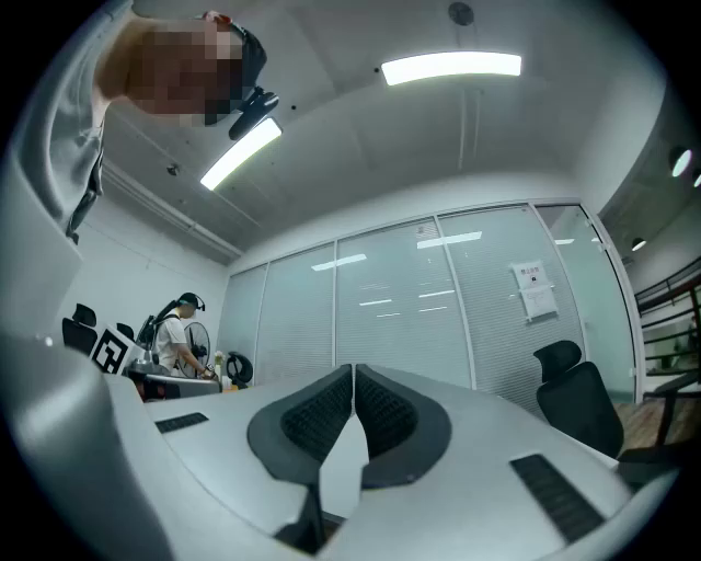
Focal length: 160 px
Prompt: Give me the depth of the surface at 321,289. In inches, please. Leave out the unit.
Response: 74.3

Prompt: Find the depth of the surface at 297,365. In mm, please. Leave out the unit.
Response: 1650

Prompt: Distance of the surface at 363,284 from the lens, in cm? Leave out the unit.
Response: 170.2

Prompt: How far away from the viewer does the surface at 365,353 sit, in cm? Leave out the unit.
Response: 142.3

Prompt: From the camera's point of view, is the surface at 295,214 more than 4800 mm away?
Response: no

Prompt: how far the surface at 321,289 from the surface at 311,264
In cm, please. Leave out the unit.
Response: 41.5

